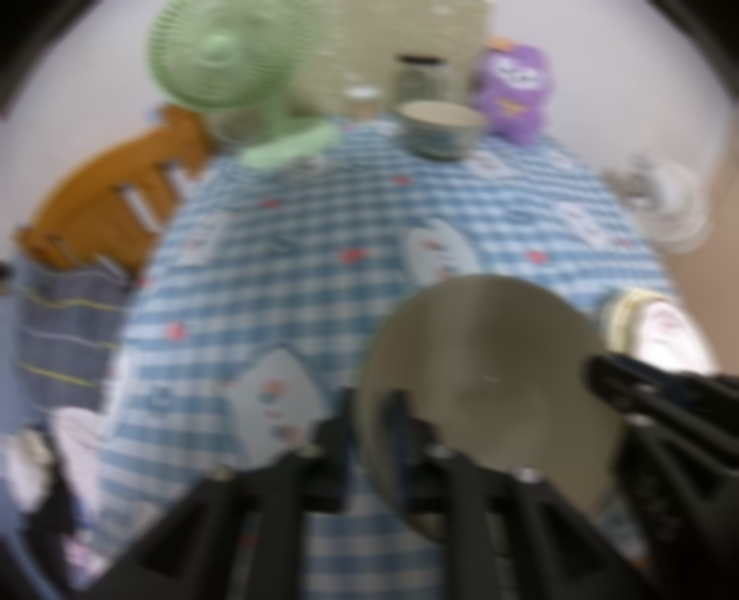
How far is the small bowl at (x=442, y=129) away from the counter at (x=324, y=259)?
213 millimeters

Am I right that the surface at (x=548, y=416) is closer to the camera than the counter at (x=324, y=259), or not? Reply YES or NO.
YES

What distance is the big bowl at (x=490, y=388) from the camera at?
143 millimeters

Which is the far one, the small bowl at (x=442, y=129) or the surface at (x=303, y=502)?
the small bowl at (x=442, y=129)

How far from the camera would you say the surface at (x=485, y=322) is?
141 millimeters

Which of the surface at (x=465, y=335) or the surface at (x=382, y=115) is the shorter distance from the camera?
the surface at (x=465, y=335)

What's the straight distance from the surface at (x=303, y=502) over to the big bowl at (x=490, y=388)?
117 millimeters

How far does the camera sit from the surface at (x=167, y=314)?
232 millimeters

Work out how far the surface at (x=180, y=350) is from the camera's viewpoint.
212 millimeters

